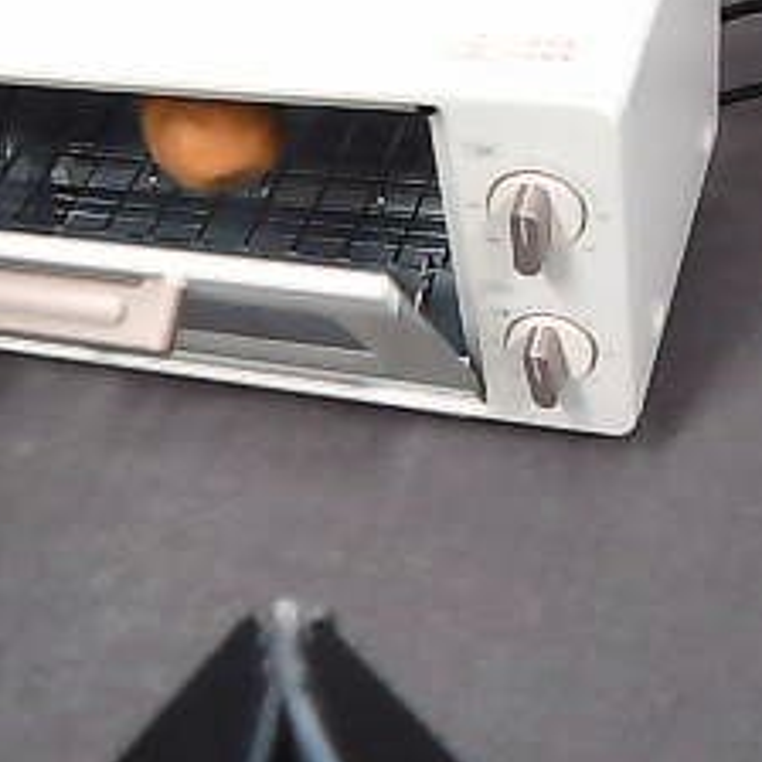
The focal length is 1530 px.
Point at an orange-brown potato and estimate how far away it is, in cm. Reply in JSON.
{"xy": [205, 141], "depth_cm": 62.9}
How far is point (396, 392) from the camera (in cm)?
68.5
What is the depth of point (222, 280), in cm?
60.5
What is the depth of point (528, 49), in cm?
55.0
